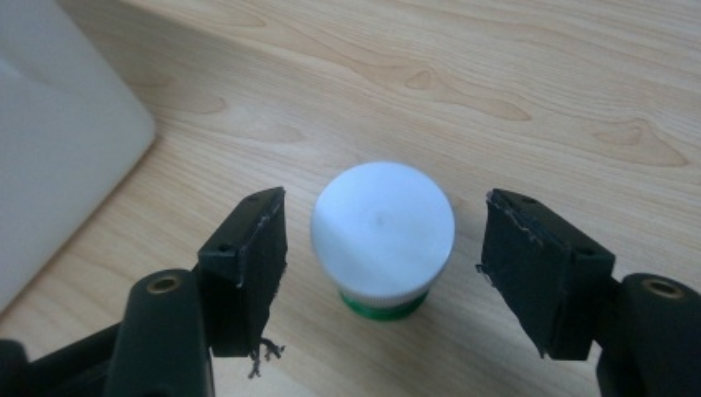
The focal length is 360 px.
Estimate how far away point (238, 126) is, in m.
0.19
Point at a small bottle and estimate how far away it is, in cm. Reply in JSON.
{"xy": [381, 237], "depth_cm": 9.8}
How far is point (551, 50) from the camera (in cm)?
19.3
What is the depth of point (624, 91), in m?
0.18
